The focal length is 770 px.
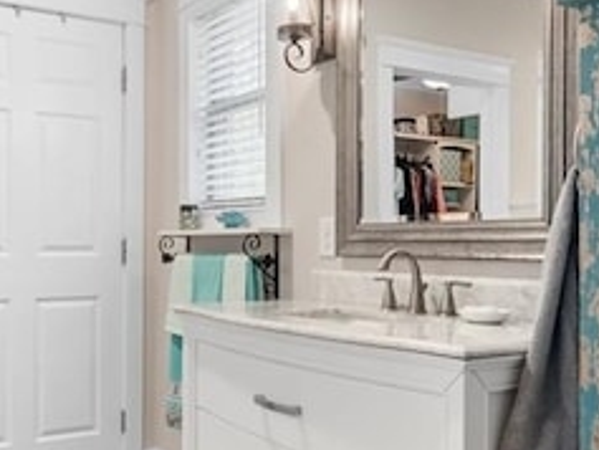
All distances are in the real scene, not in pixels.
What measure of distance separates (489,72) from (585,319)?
0.85m

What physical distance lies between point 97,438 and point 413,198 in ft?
6.41

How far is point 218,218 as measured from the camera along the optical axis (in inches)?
123

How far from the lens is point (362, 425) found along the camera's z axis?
1646 mm

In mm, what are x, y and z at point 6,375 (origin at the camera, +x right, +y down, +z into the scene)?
(-1269, 652, 3132)

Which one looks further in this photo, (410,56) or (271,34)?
(271,34)

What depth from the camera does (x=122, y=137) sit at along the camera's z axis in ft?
11.4

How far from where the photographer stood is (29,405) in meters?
3.20

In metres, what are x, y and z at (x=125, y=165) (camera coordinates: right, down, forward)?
(-0.82, -0.27, 3.49)

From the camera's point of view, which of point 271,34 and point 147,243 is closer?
point 271,34

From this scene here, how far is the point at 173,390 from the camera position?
3.04 m

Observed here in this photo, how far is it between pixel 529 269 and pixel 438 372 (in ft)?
2.04

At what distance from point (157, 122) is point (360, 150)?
55.5 inches

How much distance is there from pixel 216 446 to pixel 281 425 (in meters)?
0.35

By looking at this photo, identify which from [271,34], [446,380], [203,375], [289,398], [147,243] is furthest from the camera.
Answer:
[147,243]

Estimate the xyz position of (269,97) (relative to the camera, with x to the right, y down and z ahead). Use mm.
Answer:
(-130, -477, 2916)

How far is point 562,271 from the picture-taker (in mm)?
1520

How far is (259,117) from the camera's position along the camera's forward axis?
3045mm

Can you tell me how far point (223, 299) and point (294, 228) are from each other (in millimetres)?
365

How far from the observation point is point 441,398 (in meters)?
1.49

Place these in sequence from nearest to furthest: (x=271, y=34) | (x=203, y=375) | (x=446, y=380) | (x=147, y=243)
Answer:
(x=446, y=380) < (x=203, y=375) < (x=271, y=34) < (x=147, y=243)

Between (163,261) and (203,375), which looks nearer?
(203,375)

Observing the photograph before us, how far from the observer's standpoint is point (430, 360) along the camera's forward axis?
59.1 inches
